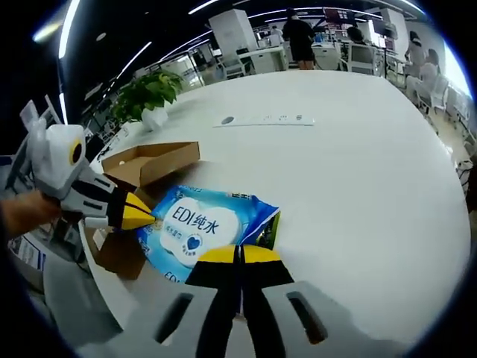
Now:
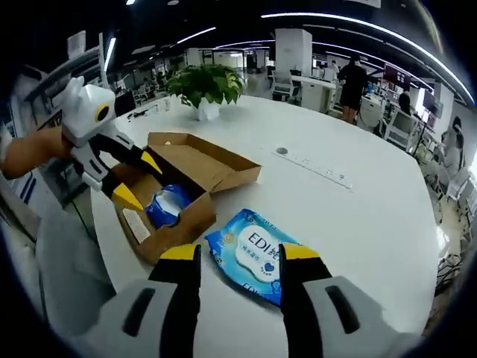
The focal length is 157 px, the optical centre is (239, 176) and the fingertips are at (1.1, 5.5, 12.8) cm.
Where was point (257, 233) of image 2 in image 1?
[182, 205]
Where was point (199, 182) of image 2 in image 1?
[134, 183]
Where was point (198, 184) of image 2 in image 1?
[134, 185]
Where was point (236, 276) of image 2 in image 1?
[160, 264]
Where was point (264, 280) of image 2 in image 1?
[186, 263]
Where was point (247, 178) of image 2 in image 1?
[184, 159]
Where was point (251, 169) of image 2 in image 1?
[180, 148]
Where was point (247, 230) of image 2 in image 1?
[174, 207]
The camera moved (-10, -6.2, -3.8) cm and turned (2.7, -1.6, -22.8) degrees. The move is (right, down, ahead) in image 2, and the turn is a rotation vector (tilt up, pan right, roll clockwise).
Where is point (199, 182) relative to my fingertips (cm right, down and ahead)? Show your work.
In image 1: (134, 183)
Lens distortion: too large to triangulate
Depth ≈ 28.3 cm
Right of the camera = (x - centre x) * depth / focal length = (199 - 239) * 28.3 / 157 = -7.2 cm
Down from the camera = (y - centre y) * depth / focal length = (182 - 176) * 28.3 / 157 = 1.1 cm
From the fingertips = (right, down, depth) - fingertips = (-7.2, 1.1, 28.3) - (1.1, 5.5, 12.8) = (-8.3, -4.4, 15.5) cm
Is that point where the fingertips would close? no
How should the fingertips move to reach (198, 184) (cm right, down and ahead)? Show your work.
In image 1: (134, 185)
Lens distortion: too large to triangulate
Depth ≈ 27.3 cm
Right of the camera = (x - centre x) * depth / focal length = (198 - 239) * 27.3 / 157 = -7.1 cm
Down from the camera = (y - centre y) * depth / focal length = (184 - 176) * 27.3 / 157 = 1.4 cm
From the fingertips = (right, down, depth) - fingertips = (-7.1, 1.4, 27.3) - (1.1, 5.5, 12.8) = (-8.2, -4.1, 14.5) cm
Is that point where the fingertips would close? no
